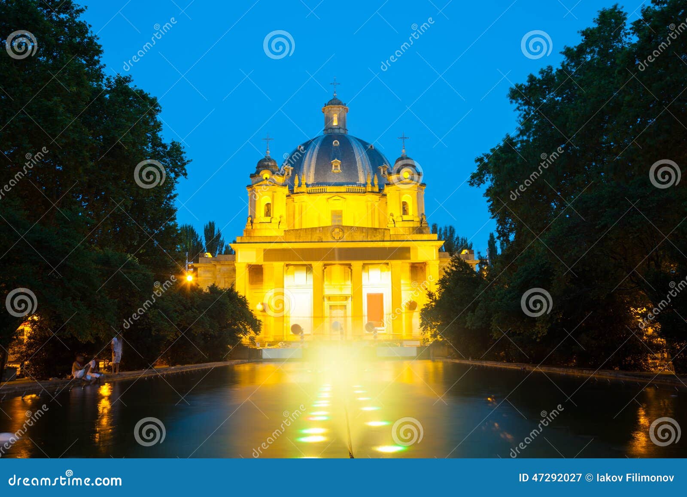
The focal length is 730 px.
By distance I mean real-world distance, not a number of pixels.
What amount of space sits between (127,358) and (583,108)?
793 inches

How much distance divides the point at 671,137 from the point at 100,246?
22.1 meters

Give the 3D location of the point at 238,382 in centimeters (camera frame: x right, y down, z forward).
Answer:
(-336, 428, 2336)

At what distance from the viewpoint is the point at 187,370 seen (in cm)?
3234

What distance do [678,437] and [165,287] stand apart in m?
25.2

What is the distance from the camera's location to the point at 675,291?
63.5 feet

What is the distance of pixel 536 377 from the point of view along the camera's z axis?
23609 mm

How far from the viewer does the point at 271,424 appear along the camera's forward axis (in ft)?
40.0

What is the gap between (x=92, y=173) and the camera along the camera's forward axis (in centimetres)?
2742

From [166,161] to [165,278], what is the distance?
559 cm

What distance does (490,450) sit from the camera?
9.38 meters

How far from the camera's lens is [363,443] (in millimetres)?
10102

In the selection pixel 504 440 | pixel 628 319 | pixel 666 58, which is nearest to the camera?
pixel 504 440

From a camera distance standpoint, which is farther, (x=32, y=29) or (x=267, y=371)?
(x=267, y=371)

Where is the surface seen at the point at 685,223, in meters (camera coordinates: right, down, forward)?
(8.88, -0.66, 19.02)

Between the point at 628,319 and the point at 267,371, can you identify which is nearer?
the point at 628,319

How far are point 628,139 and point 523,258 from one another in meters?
8.51

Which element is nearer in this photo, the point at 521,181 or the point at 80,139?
the point at 80,139

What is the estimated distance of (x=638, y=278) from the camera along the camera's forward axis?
22.2 meters

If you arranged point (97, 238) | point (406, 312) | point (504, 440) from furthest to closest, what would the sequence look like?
point (406, 312) > point (97, 238) > point (504, 440)

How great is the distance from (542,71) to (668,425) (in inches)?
1007

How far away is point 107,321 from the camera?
20.6 m

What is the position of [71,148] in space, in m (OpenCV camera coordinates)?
(-9.02, -3.31, 24.34)
